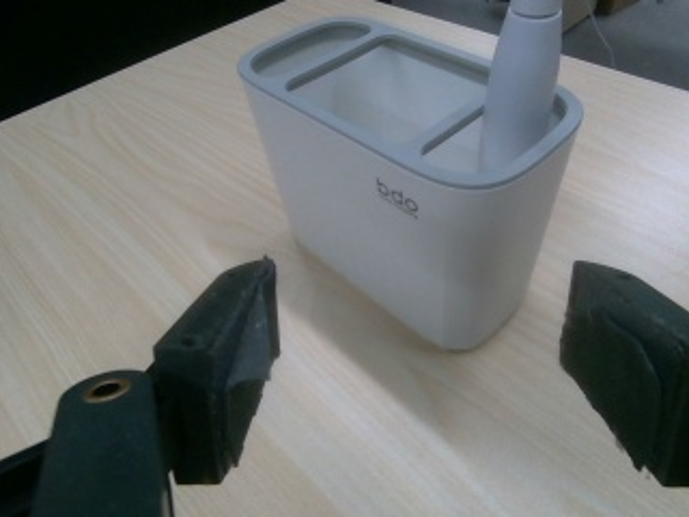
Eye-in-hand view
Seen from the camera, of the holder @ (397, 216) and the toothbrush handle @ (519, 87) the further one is the holder.
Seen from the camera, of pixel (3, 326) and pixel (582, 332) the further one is pixel (3, 326).
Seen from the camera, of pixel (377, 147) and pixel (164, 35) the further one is pixel (164, 35).
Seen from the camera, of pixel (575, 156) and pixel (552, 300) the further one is pixel (575, 156).
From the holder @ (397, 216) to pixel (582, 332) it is 3.9 inches.
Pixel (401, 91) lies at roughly 9.7 inches from the camera.
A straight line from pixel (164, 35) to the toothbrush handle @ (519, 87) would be 26.9 inches long.
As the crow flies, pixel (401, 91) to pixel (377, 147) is 3.9 inches.
